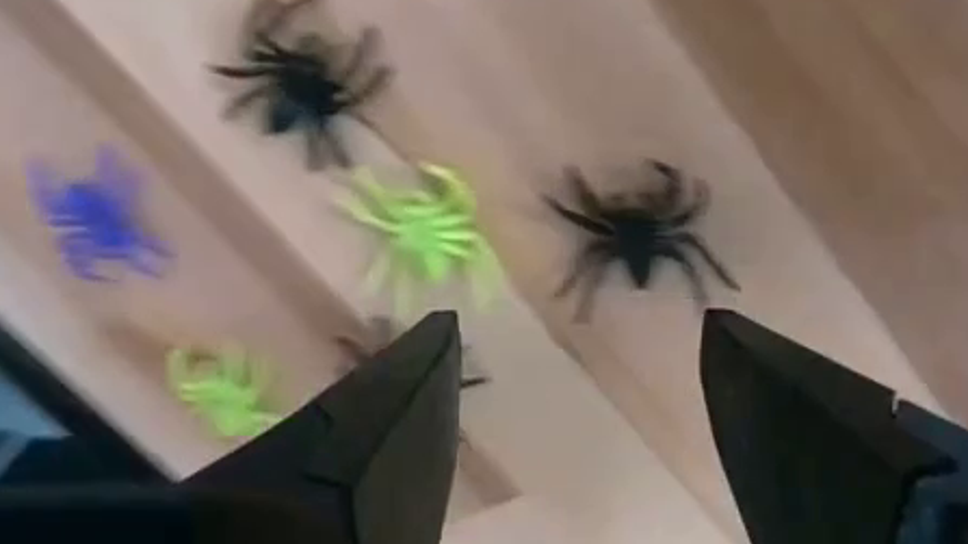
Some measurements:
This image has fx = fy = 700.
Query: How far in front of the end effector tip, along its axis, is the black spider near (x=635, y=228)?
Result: 2.0 centimeters
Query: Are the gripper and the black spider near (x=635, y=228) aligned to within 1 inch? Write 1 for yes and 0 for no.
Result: 1
